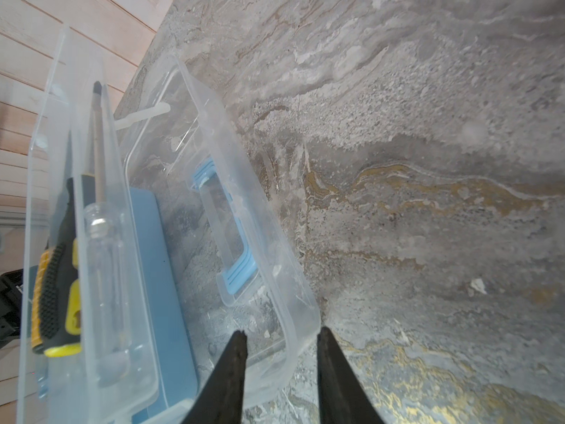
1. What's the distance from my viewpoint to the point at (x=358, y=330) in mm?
151 mm.
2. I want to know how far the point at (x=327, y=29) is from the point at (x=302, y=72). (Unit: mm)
33 mm.
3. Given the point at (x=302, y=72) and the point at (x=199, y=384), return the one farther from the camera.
The point at (x=199, y=384).
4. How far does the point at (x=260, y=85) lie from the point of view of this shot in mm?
222 mm.
